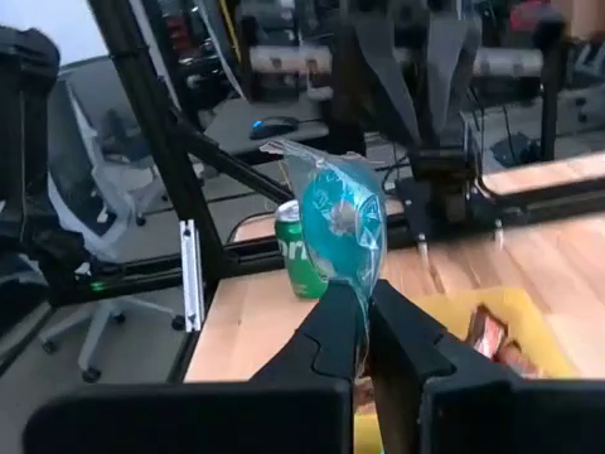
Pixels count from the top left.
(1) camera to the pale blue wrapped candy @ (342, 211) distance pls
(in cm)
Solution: 10 cm.
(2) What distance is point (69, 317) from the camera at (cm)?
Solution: 210 cm.
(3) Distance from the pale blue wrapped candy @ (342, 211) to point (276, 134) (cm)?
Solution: 93 cm.
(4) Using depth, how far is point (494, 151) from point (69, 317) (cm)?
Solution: 269 cm.
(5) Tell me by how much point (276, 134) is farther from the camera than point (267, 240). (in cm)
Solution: 34 cm.
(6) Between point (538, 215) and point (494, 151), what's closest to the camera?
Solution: Point (538, 215).
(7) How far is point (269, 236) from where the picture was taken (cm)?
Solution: 68 cm.
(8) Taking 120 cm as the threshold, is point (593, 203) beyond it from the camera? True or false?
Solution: False.
